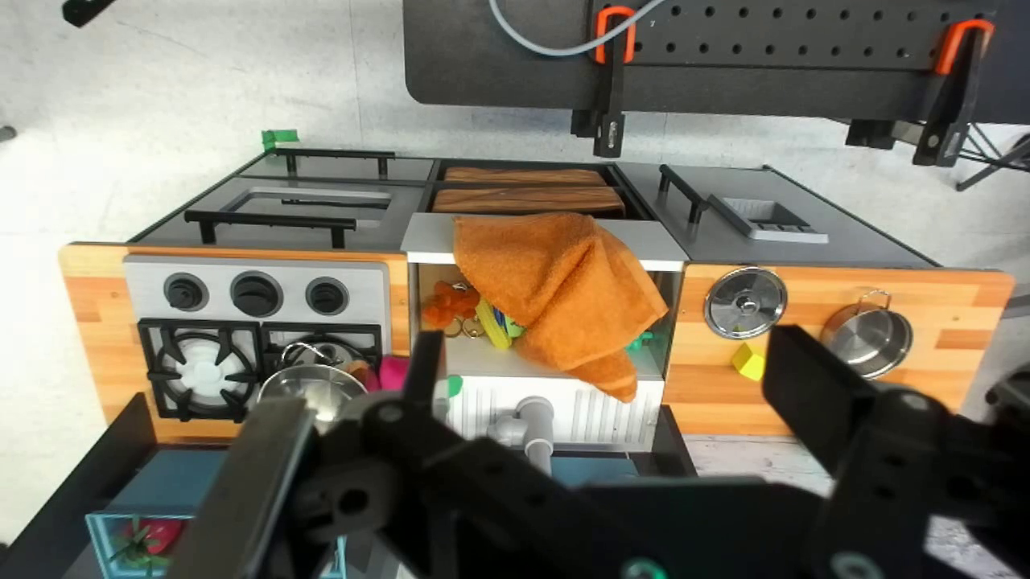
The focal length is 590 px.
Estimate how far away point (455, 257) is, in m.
0.706
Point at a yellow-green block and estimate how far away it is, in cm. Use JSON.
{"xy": [749, 360], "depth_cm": 75.1}
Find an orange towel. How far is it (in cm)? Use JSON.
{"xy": [545, 264], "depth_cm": 69.6}
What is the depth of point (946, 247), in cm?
138.8
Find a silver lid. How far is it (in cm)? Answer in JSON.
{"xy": [745, 302], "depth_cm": 73.1}
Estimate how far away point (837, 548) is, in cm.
7.1
